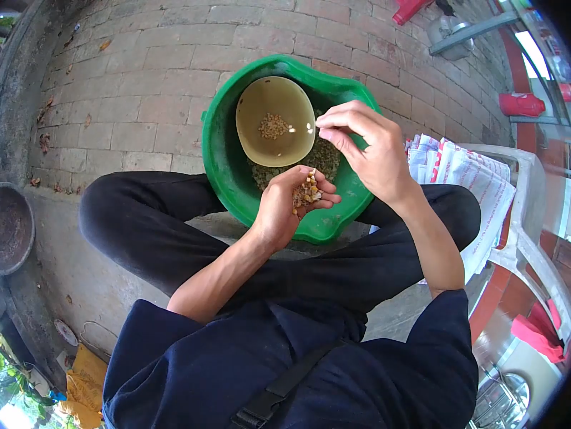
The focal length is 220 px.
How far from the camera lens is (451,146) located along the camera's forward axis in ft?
1.380

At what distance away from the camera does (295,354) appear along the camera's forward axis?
0.242 m

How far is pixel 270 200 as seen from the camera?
27.9cm

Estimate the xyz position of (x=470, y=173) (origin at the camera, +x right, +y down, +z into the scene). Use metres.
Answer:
(0.466, -0.098, 0.393)

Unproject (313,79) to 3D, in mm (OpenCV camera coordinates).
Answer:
(76, -327, 461)

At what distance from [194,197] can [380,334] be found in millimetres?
937

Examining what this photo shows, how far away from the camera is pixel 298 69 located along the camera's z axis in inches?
17.31

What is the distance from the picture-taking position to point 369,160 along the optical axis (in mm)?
222

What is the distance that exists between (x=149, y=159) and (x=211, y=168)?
31.8 cm

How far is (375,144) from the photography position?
20.2cm

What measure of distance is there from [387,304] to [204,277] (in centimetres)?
78.7

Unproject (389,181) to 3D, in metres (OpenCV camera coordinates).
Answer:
(0.115, -0.035, 0.220)

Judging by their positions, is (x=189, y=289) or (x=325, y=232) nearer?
(x=189, y=289)

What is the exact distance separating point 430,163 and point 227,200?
1.748 ft

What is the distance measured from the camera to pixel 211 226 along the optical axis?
66.5 centimetres

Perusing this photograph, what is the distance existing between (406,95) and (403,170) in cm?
69.3

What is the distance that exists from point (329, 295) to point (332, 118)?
302 mm

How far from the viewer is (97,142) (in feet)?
1.834

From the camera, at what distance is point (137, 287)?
0.659 m
